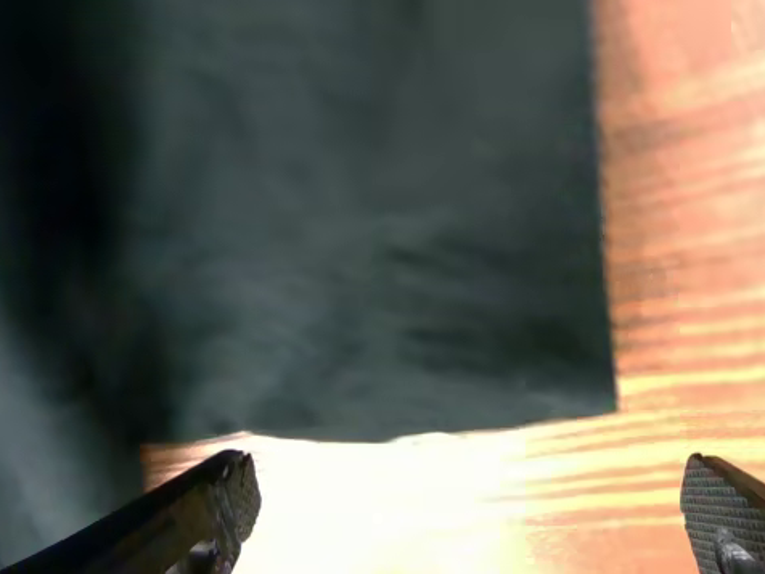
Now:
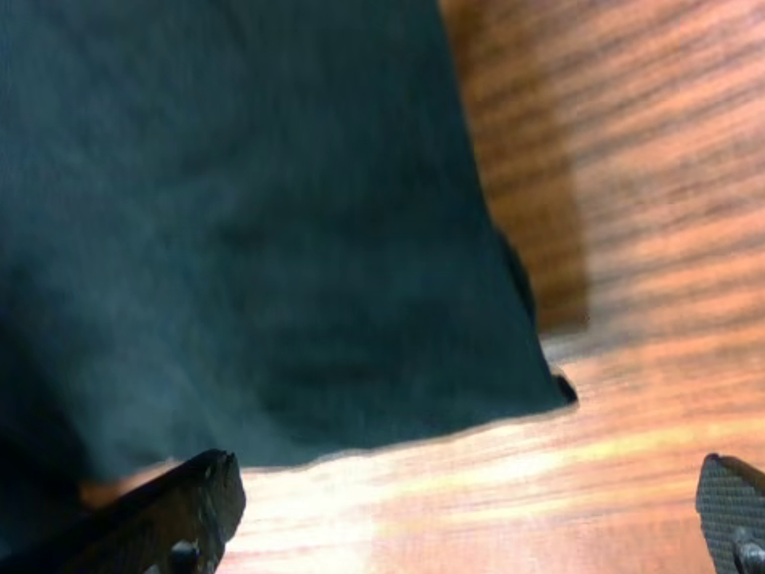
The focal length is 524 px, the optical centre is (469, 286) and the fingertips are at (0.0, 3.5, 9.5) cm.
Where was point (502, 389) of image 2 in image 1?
[578, 391]
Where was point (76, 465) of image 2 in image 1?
[160, 425]
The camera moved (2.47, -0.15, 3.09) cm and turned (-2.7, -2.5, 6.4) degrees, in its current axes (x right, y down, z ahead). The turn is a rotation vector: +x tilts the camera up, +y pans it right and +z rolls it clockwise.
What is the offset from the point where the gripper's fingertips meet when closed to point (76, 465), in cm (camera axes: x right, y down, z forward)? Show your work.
Match in image 1: (160, 425)
Lens distortion: small
Without the rotation = (160, 425) rotated by (2.7, 2.5, -6.4) degrees = (209, 427)
Shift in x = 209 - 76 = 133 px
Pixels from centre = 209 - 469 = -260 px
Depth = (focal length × move right - pixels from centre × move ahead) / shift = (524 × 2.47 - (-260) × 3.09) / 133 = (1294.28 - (-803.4)) / 133 = 2097.68 / 133 = 15.8 cm
Right of the camera ≈ -12.0 cm
Down from the camera ≈ 5.5 cm
From the fingertips = (right, down, depth) - fingertips = (-12.0, 5.5, 15.8) - (0.0, 3.5, 9.5) = (-12.0, 2.0, 6.3) cm
Would the fingertips close on that exact spot? no
